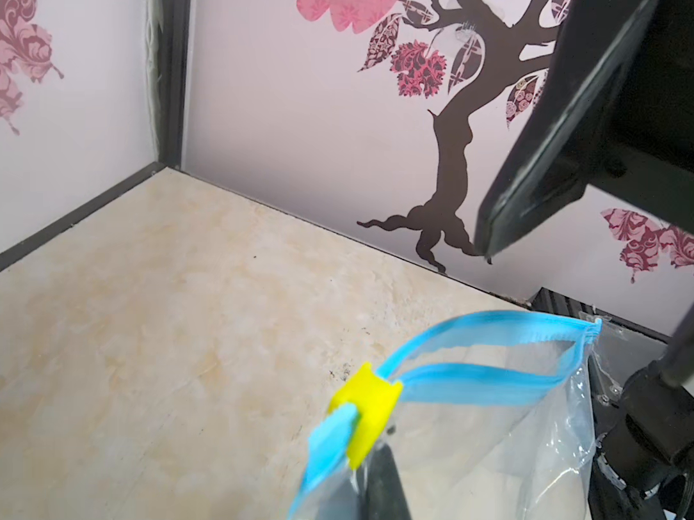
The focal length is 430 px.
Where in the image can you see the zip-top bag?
(487, 496)

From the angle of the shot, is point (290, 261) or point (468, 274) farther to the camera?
point (468, 274)

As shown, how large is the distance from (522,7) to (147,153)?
653 millimetres

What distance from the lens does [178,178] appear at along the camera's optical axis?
0.737 meters

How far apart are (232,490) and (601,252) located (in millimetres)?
649

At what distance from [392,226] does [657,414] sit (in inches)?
18.29

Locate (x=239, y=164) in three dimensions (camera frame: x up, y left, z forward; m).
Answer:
(0.170, 0.200, 0.799)

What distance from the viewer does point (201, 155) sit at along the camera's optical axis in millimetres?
813

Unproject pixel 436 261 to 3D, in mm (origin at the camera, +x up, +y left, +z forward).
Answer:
(0, -169, 795)

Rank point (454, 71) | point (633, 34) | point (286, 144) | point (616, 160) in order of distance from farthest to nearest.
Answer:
1. point (286, 144)
2. point (454, 71)
3. point (616, 160)
4. point (633, 34)

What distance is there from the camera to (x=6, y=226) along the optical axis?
546 mm

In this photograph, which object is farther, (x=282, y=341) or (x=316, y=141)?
(x=316, y=141)

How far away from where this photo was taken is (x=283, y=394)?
1.570 ft

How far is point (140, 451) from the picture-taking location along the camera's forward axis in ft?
1.306

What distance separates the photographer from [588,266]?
729 millimetres

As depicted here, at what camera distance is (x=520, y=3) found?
0.561 meters

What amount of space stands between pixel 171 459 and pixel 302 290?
0.862ft

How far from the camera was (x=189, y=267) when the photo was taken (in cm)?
58.5
